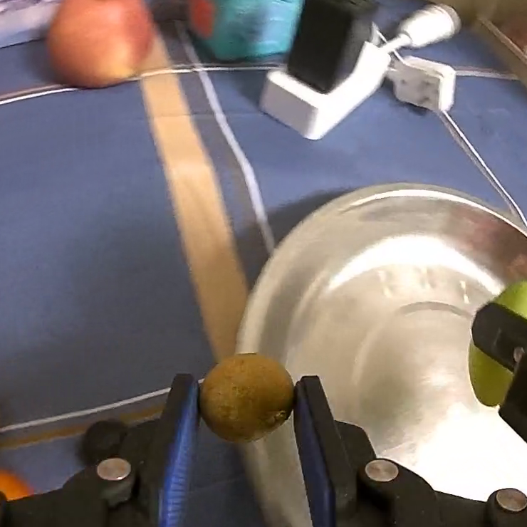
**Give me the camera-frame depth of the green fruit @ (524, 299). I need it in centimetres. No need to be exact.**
15 cm

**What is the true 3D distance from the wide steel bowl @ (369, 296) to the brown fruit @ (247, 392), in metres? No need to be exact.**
0.14 m

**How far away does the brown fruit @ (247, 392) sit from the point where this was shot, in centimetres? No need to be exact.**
11 cm

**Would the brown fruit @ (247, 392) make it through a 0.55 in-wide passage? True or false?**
False

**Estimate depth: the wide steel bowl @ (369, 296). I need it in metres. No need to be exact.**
0.23 m

